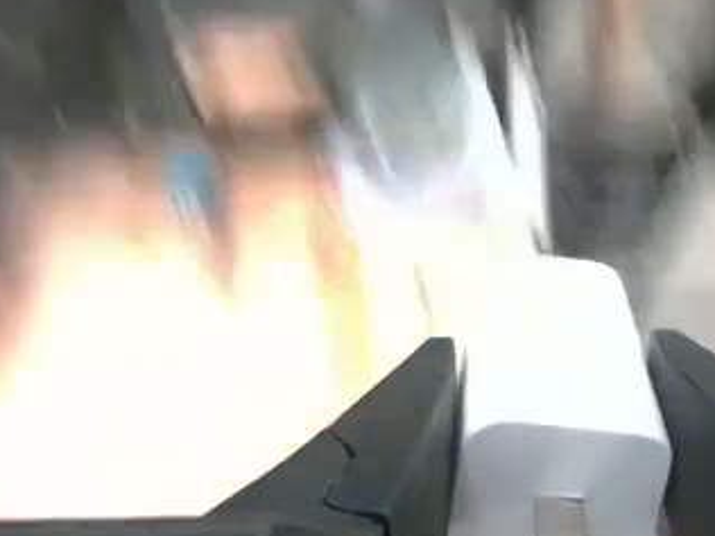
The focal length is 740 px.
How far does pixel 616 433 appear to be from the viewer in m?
0.08

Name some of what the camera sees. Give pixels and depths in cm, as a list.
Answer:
- white plug-like cube (541, 421): 8.4 cm

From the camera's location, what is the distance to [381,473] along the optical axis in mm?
67

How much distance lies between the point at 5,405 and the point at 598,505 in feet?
1.55

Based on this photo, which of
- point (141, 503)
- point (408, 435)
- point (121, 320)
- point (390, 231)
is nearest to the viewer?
point (408, 435)

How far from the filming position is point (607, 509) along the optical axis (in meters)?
0.09

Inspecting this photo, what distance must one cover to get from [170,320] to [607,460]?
1.622ft

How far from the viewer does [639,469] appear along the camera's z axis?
0.08m

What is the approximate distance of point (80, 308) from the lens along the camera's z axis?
1.822 feet

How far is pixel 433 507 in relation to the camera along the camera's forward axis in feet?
0.26

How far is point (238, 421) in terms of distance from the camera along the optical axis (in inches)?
19.16

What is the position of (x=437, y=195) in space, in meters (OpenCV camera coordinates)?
(0.069, -0.061, 0.621)

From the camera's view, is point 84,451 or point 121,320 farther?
point 121,320

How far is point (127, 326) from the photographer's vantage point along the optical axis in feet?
1.79

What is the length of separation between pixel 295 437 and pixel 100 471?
11.0 cm

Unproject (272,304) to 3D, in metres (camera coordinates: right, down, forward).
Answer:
(-0.060, 0.027, 0.569)

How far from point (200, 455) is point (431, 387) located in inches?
15.98

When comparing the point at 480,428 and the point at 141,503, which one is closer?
the point at 480,428
